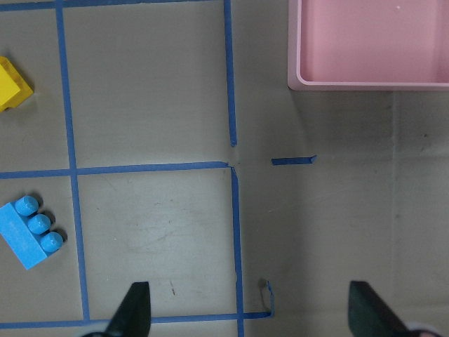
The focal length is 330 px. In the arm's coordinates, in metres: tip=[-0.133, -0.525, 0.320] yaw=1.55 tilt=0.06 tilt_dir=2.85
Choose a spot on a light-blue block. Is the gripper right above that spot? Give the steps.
Light-blue block: at (30, 234)
Spot straight below the gripper: (233, 195)
Error right in the image: about -0.292 m
Error up in the image: about -0.045 m
Image right, in the arm's axes = (cos(yaw), sin(yaw)) = (cos(1.55), sin(1.55)) = (0.021, 1.000)
Image up, in the arm's axes = (-sin(yaw), cos(yaw)) = (-1.000, 0.021)
Move = error right * image right + error up * image up = -0.292 * (0.021, 1.000) + (-0.045) * (-1.000, 0.021) = (0.039, -0.293) m
Goal = tip + move = (-0.133, -0.525) + (0.039, -0.293) = (-0.094, -0.818) m
Length of the move = sqrt(0.039^2 + (-0.293)^2) = 0.296 m
Lined up (within 0.02 m)? 0.296 >= 0.02, so no
